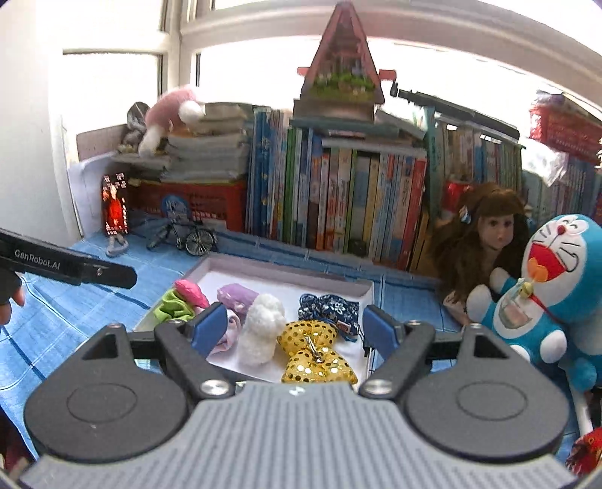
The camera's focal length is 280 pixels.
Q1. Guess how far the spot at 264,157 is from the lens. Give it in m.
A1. 0.544

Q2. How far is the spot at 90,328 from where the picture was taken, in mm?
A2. 333

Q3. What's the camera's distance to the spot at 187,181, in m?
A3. 0.570

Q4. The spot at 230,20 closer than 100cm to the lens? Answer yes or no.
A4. yes

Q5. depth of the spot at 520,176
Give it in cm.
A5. 44.0

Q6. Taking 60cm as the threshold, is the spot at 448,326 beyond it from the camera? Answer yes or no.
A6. no

